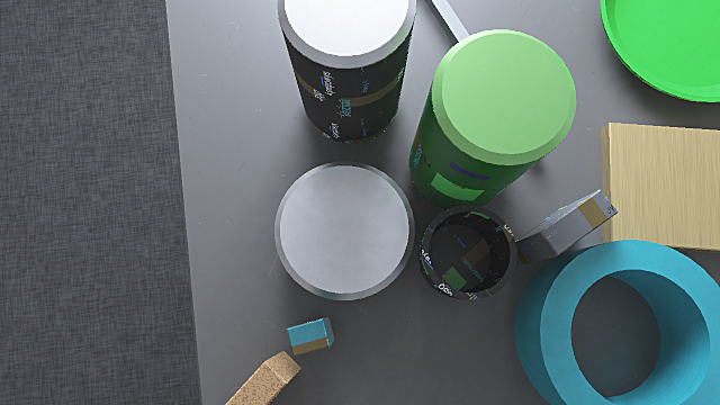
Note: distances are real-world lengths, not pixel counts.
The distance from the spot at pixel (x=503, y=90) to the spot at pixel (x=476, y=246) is 13 centimetres.
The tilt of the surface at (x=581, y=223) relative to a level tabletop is 0°.
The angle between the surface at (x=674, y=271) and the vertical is 90°.
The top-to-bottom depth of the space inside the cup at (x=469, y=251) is 4 centimetres.
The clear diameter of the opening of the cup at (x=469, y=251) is 5 centimetres.
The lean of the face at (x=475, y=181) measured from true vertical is 0°.
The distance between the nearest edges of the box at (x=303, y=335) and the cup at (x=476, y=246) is 6 centimetres.
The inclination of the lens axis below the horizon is 79°.
